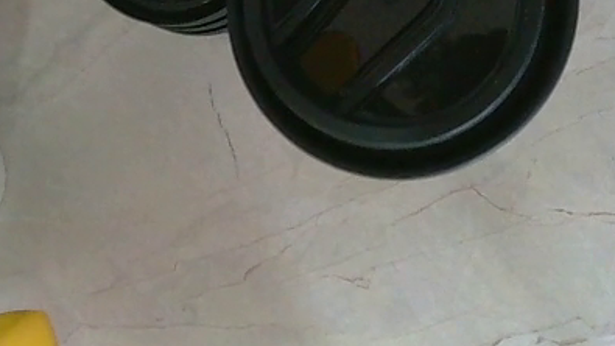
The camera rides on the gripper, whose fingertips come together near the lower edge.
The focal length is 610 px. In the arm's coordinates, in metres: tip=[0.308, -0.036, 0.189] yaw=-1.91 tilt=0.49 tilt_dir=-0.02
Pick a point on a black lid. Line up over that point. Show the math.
Black lid: at (404, 0)
Where the gripper would land: (423, 195)
Gap right in the picture ≈ 0.004 m
Gap up in the picture ≈ 0.062 m
Picture right, in the arm's axes = (cos(yaw), sin(yaw)) = (cos(-1.91), sin(-1.91)) = (-0.333, -0.943)
Picture up, in the arm's axes = (-sin(yaw), cos(yaw)) = (0.943, -0.333)
Move = gap right × picture right + gap up × picture up = 0.004 × (-0.333, -0.943) + 0.062 × (0.943, -0.333) = (0.057, -0.024) m
Target = tip + move = (0.308, -0.036) + (0.057, -0.024) = (0.365, -0.060) m
Distance to move = √(0.057² + (-0.024)²) = 0.062 m
Lined up before moving (within 0.02 m)? 0.062 ≥ 0.02, so no
